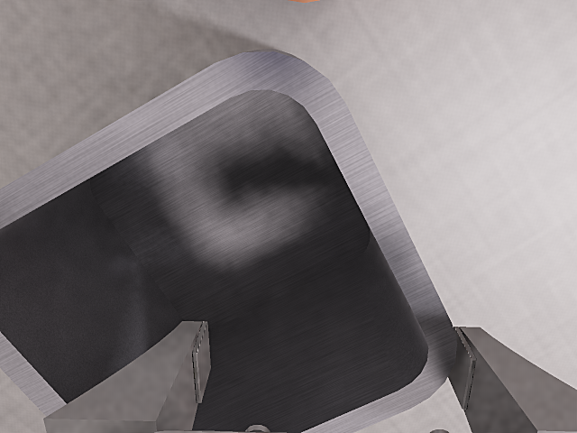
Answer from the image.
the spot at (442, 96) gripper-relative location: 47 millimetres right, then 68 millimetres up, then 71 millimetres forward
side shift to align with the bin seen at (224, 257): 42 millimetres left
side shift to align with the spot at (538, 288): 103 millimetres right
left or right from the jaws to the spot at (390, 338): Right
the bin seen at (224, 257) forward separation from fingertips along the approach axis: 63 millimetres
